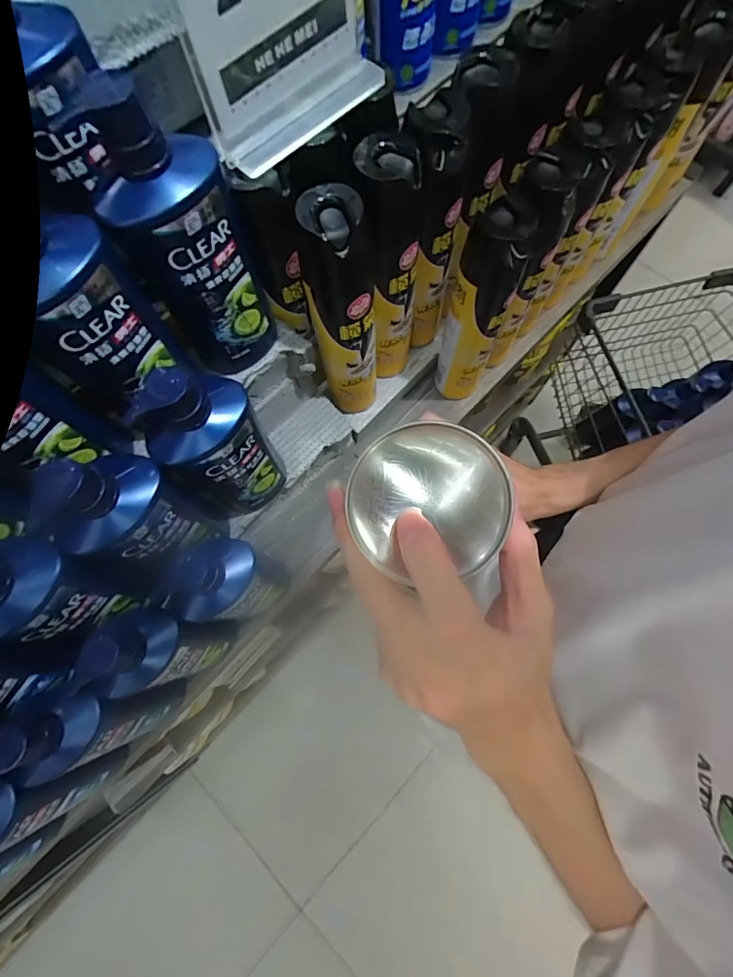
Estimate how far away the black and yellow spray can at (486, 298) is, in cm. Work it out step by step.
Endpoints: (520, 196), (439, 394)
True size ≈ 25.2 cm
Apparent size = √((520 − 439)² + (394 − 196)²) = 214 px
Focal length ≈ 430 px
Depth = focal length × true size / apparent size = 430 × 25.2 / 214 = 50.6 cm
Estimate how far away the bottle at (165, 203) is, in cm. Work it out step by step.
Endpoints: (119, 71), (221, 374)
True size ≈ 25.1 cm
Apparent size = √((221 − 119)² + (374 − 71)²) = 320 px
Depth = focal length × true size / apparent size = 430 × 25.1 / 320 = 33.7 cm
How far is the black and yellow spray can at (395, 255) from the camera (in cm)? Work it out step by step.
Endpoints: (377, 133), (402, 370)
True size ≈ 25.8 cm
Apparent size = √((402 − 377)² + (370 − 133)²) = 238 px
Depth = focal length × true size / apparent size = 430 × 25.8 / 238 = 46.6 cm
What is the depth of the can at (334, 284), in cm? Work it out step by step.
Endpoints: (324, 183), (356, 414)
True size ≈ 24.6 cm
Apparent size = √((356 − 324)² + (414 − 183)²) = 233 px
Depth = focal length × true size / apparent size = 430 × 24.6 / 233 = 45.4 cm
